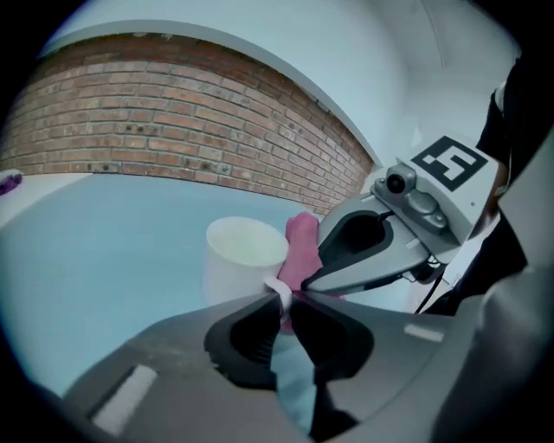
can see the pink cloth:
Yes
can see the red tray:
No
